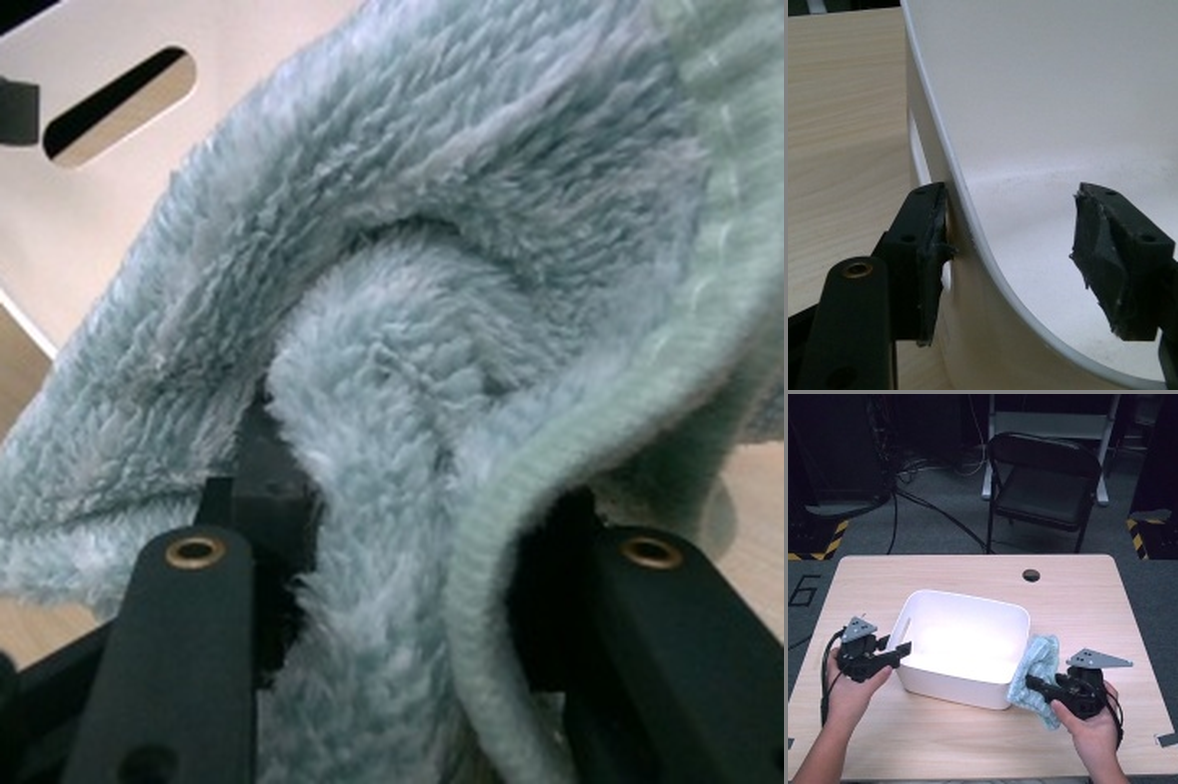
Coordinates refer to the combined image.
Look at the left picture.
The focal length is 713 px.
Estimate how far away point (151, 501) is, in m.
0.090
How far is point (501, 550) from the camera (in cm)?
7.1
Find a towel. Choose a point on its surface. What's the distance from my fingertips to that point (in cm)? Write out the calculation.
Where the fingertips would meet: at (371, 432), depth ~ 11.2 cm
Towel: at (475, 246), depth ~ 7.5 cm
Forward = object depth - fingertip depth = 7.5 - 11.2 = -3.7 cm
Right of the fingertips ~ 0.8 cm
Down from the fingertips ~ -2.2 cm
Distance = sqrt(forward**2 + right**2 + down**2) = sqrt((-3.7)**2 + 0.8**2 + (-2.2)**2) = 4.4 cm
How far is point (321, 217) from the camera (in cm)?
7.2
